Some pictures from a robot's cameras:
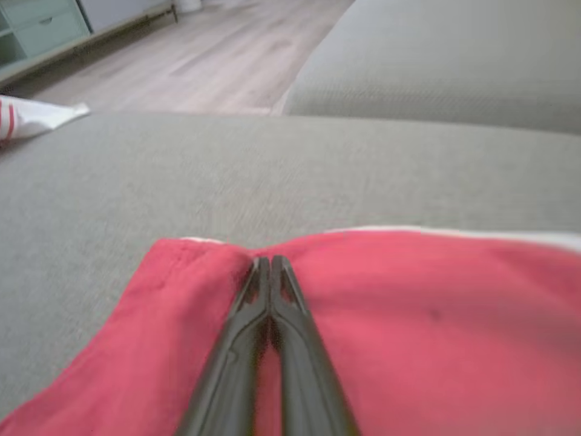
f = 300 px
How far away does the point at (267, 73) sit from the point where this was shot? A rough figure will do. approximately 59 inches
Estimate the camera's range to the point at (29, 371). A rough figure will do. approximately 5 inches
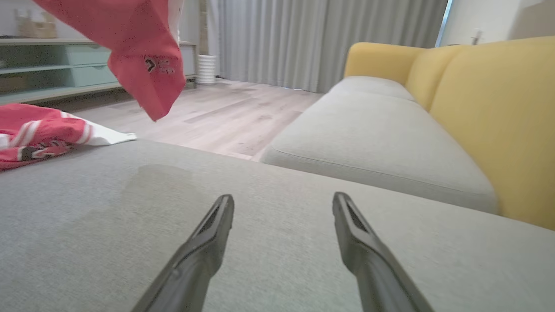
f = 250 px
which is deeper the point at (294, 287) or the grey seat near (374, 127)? the grey seat near (374, 127)
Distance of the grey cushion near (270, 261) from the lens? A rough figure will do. approximately 9 inches
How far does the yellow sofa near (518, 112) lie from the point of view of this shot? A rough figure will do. approximately 23 inches
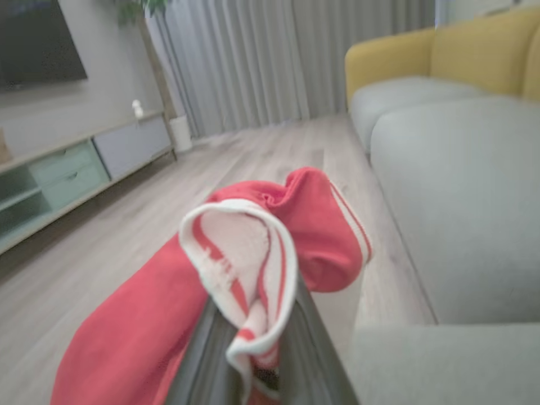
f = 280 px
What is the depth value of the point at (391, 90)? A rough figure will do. approximately 69 inches
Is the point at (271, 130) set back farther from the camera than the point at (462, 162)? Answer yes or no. yes
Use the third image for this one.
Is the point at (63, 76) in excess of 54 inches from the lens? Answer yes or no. yes
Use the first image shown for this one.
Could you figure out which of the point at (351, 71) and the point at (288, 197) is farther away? the point at (351, 71)
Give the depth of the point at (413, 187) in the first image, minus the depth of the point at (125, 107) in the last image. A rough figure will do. -94 inches
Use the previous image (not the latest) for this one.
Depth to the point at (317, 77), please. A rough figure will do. approximately 140 inches
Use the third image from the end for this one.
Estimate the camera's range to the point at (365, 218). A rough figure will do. approximately 7 inches
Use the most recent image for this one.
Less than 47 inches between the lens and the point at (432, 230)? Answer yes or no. yes
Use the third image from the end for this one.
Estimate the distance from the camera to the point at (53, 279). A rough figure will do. approximately 6 inches
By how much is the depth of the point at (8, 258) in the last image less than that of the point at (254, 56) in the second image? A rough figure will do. 92 inches
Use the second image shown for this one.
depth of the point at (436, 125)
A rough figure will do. approximately 36 inches
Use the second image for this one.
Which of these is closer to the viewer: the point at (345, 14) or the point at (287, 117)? the point at (287, 117)
